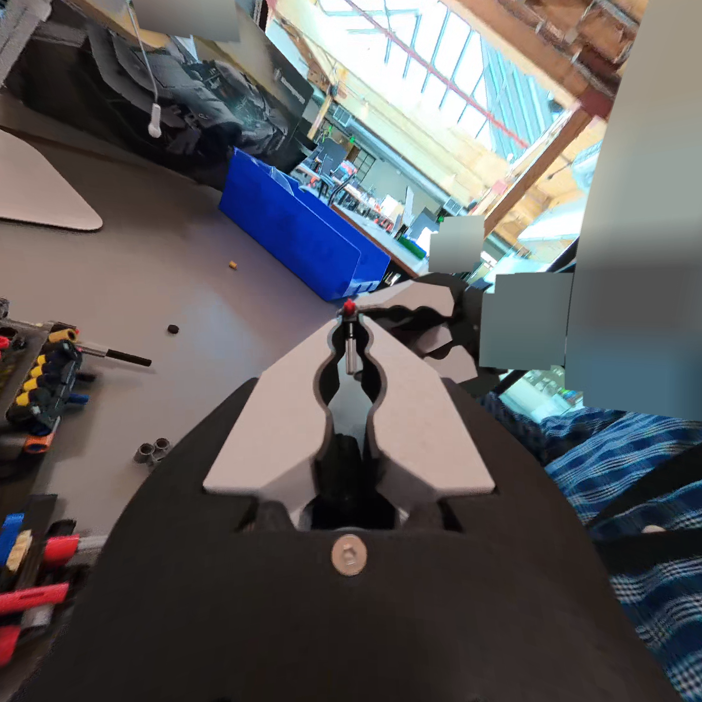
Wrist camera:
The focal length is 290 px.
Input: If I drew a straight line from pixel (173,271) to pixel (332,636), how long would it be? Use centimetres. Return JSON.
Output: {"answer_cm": 34.2}
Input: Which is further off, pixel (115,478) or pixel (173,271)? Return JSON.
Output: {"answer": "pixel (173,271)"}
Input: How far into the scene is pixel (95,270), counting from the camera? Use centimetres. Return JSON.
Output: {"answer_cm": 23.9}
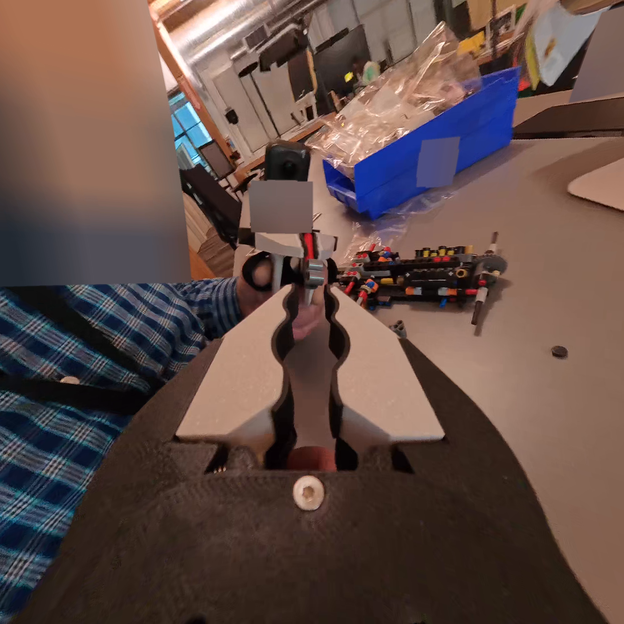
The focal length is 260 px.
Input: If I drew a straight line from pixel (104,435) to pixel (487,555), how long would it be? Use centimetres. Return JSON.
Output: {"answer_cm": 23.2}
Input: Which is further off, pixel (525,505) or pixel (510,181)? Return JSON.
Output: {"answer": "pixel (510,181)"}
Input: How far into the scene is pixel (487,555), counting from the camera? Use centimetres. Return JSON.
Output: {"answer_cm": 4.2}
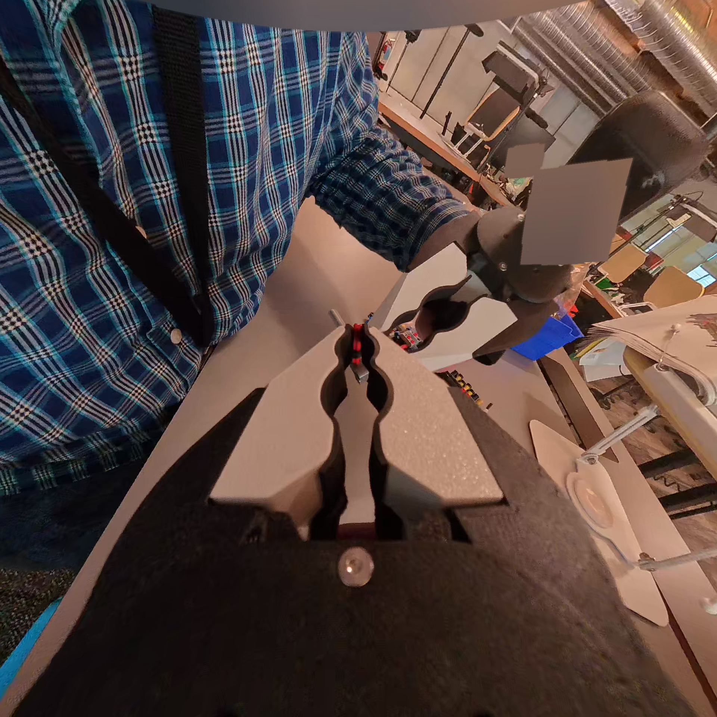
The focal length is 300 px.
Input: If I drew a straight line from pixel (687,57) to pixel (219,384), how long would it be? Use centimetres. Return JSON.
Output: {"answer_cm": 592.3}
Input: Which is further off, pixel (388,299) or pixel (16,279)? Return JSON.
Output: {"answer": "pixel (388,299)"}
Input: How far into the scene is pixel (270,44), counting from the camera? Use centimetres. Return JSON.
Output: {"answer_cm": 15.4}
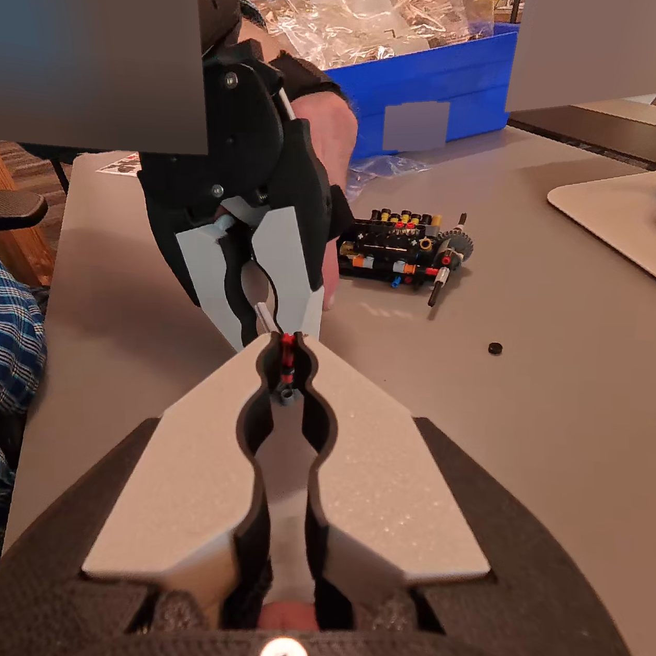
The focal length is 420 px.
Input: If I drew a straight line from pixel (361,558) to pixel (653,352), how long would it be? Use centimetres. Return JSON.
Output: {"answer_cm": 27.1}
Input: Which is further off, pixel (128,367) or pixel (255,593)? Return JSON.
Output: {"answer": "pixel (128,367)"}
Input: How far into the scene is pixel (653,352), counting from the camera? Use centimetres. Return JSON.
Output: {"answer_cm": 26.3}
